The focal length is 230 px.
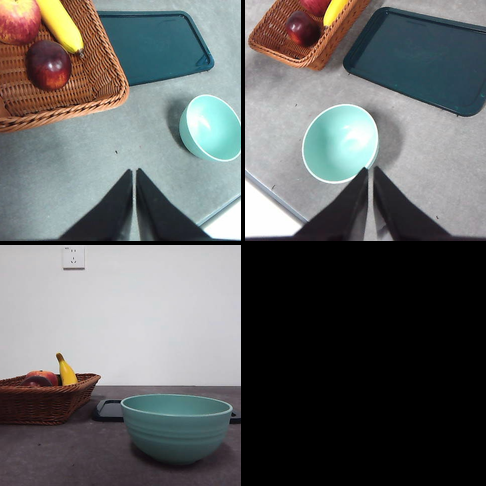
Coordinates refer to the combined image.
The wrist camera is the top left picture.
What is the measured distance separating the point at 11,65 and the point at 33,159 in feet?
0.464

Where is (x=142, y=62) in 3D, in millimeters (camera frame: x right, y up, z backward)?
(44, 114, -446)

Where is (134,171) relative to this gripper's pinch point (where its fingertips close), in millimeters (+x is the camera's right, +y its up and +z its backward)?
(13, -51, -235)

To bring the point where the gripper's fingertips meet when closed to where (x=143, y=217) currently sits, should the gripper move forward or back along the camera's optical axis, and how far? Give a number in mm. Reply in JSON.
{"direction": "back", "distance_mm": 29}

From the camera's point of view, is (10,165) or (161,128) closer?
(10,165)

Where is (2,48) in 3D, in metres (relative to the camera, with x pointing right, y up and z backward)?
(-0.172, 0.105, -0.346)

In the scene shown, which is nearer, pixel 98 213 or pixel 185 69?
pixel 98 213

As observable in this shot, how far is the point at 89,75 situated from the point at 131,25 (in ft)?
0.562

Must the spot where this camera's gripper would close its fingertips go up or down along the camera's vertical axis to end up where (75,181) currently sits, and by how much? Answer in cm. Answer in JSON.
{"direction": "down", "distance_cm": 5.4}

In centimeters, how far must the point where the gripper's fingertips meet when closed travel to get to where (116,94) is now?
21.8

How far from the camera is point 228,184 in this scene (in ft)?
1.353

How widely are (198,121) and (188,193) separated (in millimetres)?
144

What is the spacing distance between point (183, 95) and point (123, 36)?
16.7 centimetres

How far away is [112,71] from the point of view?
1.132 feet

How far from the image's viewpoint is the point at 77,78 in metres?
0.373

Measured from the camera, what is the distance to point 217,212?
386 mm

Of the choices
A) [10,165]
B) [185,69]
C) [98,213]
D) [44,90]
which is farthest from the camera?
[185,69]

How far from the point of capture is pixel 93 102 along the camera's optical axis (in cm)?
30.6

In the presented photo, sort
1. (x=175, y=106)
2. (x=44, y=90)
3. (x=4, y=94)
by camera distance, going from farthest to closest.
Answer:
(x=175, y=106) → (x=44, y=90) → (x=4, y=94)

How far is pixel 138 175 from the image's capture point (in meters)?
0.110

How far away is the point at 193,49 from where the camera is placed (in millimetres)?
516

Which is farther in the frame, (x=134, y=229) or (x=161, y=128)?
(x=161, y=128)

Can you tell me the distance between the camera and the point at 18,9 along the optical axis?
0.304 m

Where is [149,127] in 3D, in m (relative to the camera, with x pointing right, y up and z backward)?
(0.051, -0.012, -0.399)

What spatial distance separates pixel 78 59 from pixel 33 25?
82 mm

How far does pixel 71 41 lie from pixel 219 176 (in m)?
0.346

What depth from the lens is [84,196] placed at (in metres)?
0.319
